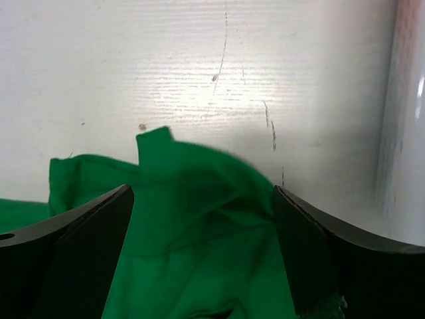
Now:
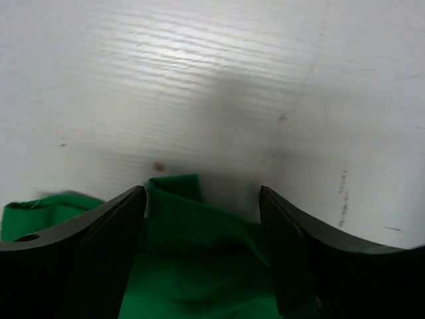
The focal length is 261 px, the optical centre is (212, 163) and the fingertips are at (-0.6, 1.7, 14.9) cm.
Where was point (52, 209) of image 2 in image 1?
[78, 163]
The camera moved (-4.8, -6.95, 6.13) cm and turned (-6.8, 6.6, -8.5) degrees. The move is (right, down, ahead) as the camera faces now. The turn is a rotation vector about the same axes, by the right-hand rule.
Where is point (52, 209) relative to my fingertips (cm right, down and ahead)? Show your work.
Same point in image 1: (78, 163)
Lens distortion: small
Corrected for the turn = (78, 163) rotated by (6.8, -6.6, 8.5) degrees = (40, 107)
Shift in y = 107 - 209 = -102 px
Pixels from centre = 107 - 163 = -56 px
Depth = (focal length × move down - pixels from centre × move ahead) / shift = (261 × (-6.95) - (-56) × 6.13) / (-102) = (-1813.95 - (-343.28)) / (-102) = -1470.67 / (-102) = 14.4 cm
Right of the camera = (x - centre x) × depth / focal length = (52 - 212) × 14.4 / 261 = -8.8 cm
Down from the camera = (y - centre y) × depth / focal length = (209 - 163) × 14.4 / 261 = 2.5 cm
From the fingertips = (right, down, depth) - fingertips = (-8.8, 2.5, 14.4) - (-0.6, 1.7, 14.9) = (-8.2, 0.8, -0.5) cm
Between the fingers? no
